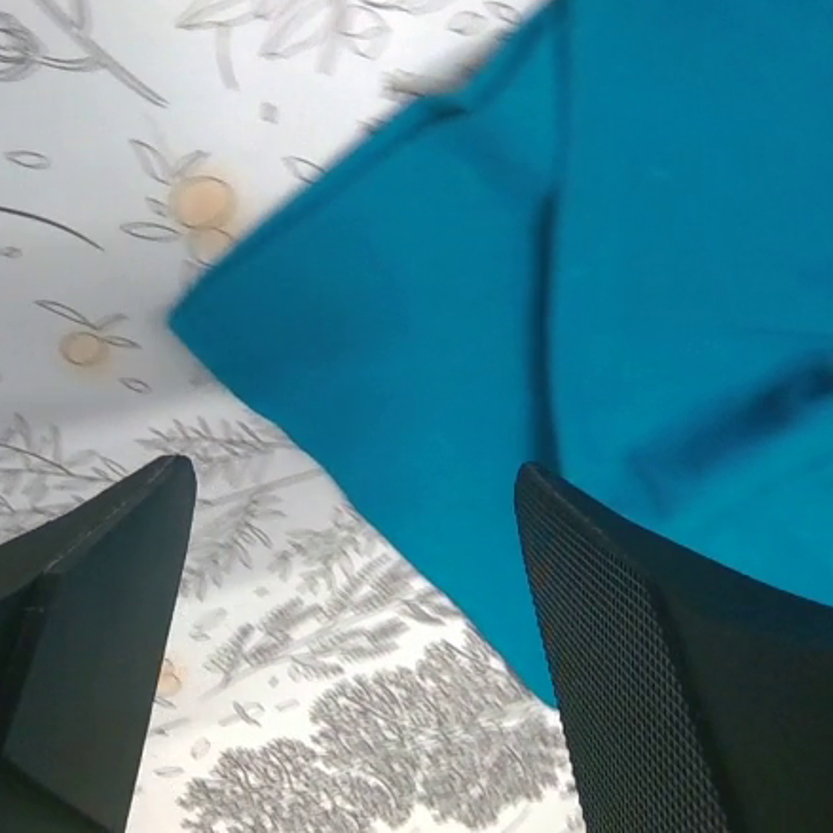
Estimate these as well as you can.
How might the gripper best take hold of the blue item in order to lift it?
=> Pinch a corner or a raised fold
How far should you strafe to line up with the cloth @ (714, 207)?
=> 94 mm to the right
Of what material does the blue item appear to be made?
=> Woven fabric
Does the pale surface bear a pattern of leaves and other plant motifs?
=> Yes, it does
